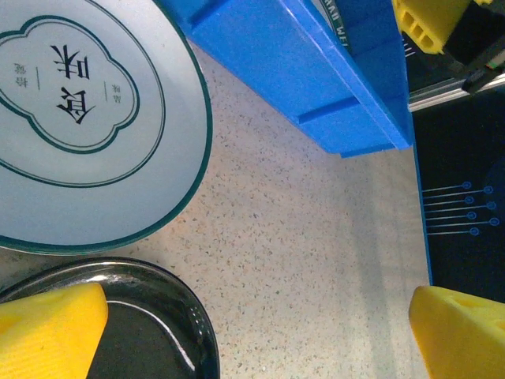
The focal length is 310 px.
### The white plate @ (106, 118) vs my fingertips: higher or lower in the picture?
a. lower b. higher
b.

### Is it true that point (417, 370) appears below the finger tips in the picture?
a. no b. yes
b.

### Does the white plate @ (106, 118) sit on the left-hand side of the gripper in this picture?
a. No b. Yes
b.

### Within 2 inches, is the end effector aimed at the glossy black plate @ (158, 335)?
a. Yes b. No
b.

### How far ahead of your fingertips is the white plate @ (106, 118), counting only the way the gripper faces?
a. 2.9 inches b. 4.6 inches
b.

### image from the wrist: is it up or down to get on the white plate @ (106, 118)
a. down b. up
b.

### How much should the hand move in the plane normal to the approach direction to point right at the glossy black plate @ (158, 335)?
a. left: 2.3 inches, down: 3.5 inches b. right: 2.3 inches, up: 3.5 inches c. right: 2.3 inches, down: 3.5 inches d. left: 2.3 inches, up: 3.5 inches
a.

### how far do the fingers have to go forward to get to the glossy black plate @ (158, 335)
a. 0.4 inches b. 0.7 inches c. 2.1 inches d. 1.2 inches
c.

